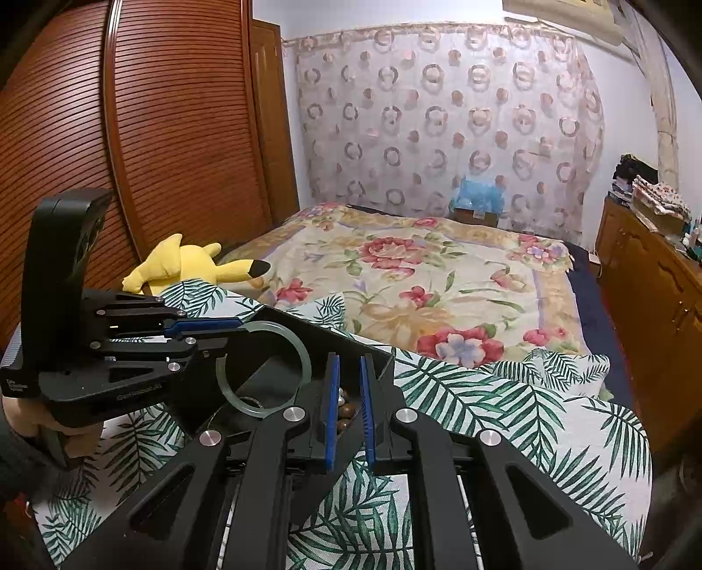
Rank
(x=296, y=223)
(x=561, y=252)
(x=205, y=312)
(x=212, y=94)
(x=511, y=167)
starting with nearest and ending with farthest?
1. (x=205, y=312)
2. (x=212, y=94)
3. (x=561, y=252)
4. (x=296, y=223)
5. (x=511, y=167)

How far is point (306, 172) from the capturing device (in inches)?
85.71

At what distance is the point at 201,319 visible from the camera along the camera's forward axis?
0.170m

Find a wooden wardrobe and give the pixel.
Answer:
(130, 130)

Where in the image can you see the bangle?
(305, 363)

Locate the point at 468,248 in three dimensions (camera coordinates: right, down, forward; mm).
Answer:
(489, -197, 1024)

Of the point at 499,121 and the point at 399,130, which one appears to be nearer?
the point at 499,121

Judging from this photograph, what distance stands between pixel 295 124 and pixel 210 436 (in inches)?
95.74

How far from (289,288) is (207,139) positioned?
75.5 cm

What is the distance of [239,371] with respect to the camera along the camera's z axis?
22.4cm

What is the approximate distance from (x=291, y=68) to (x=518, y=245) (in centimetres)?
217.2

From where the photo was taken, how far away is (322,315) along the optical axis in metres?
0.685

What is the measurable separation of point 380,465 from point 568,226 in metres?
2.075

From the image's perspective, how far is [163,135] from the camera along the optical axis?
2.268ft

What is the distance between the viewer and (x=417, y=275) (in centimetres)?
88.7

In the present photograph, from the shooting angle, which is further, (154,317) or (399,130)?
(399,130)

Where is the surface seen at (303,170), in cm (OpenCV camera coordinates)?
(-40.2, -110.7, 217.2)

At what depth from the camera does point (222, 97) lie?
2.796ft

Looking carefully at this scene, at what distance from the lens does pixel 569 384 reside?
0.419 m
